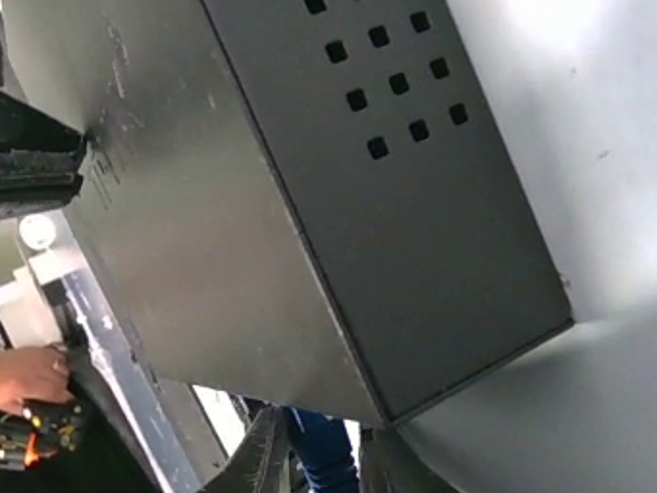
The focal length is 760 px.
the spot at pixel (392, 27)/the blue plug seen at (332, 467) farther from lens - the blue plug seen at (332, 467)
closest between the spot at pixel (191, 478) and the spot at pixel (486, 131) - the spot at pixel (486, 131)
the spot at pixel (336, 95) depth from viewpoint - 0.072 metres
